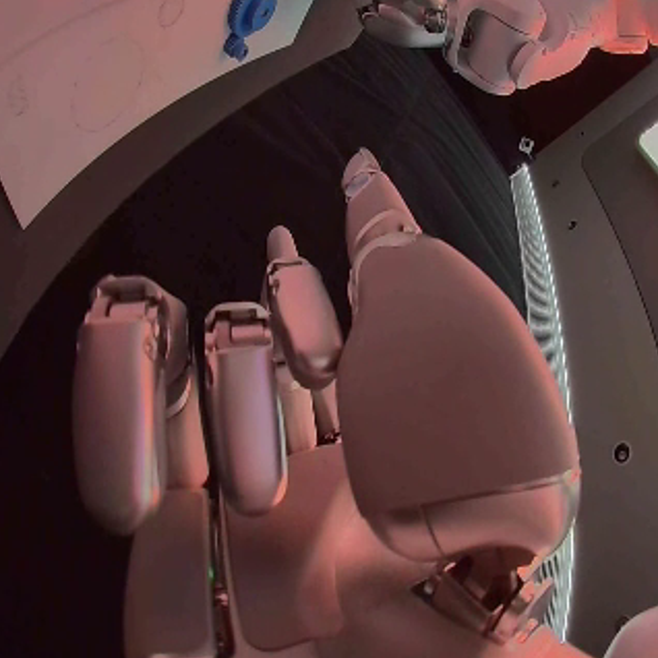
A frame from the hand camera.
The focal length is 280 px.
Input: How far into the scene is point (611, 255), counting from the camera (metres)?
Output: about 1.10 metres
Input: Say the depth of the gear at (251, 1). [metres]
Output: about 0.18 metres
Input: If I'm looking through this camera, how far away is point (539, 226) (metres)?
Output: about 1.74 metres
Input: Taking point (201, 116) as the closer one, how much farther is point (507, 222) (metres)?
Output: about 1.55 metres
